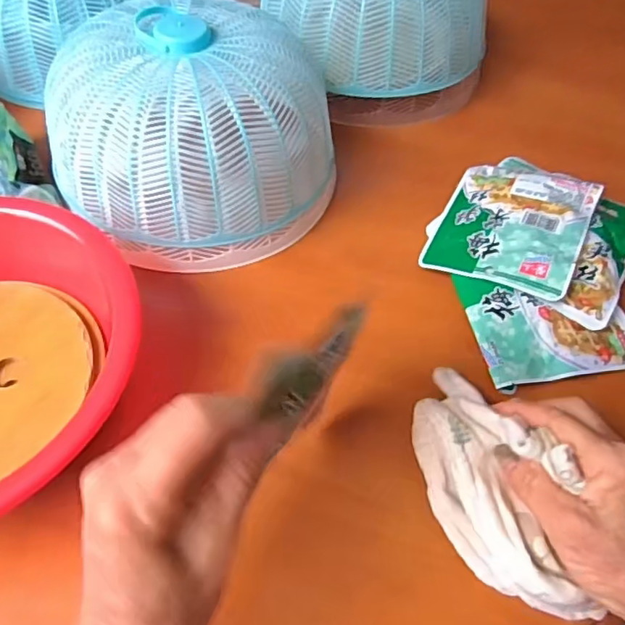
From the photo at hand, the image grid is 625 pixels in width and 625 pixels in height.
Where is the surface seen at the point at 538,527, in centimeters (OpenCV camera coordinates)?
(11.8, 11.2, 29.7)

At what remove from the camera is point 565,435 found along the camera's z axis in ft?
0.989

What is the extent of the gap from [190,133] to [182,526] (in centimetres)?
27.1

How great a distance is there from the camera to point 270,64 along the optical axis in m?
0.428

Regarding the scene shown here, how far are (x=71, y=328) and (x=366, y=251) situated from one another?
0.232 meters

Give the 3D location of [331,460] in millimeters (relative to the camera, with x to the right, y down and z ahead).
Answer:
(12, 93, 357)

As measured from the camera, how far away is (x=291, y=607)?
1.039 feet

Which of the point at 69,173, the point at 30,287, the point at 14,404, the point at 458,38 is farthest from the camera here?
the point at 458,38

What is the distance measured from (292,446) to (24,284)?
8.58 inches

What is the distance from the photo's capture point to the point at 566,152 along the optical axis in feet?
1.842

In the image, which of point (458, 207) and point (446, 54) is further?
point (446, 54)

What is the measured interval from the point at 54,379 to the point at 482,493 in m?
0.270

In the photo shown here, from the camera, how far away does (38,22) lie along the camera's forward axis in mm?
524

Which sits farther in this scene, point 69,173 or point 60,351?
point 69,173

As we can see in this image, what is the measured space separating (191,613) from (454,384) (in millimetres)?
210

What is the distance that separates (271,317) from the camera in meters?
0.436

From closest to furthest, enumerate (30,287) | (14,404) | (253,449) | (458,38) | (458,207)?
(253,449) → (14,404) → (30,287) → (458,207) → (458,38)

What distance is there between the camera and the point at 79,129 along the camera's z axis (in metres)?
0.411

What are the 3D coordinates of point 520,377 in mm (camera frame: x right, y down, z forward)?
(144, 45, 393)

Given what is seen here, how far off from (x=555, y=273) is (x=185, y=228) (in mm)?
276

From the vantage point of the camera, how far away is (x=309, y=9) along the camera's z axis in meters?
0.522

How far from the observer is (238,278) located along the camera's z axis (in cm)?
45.6

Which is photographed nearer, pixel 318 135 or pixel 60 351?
pixel 60 351
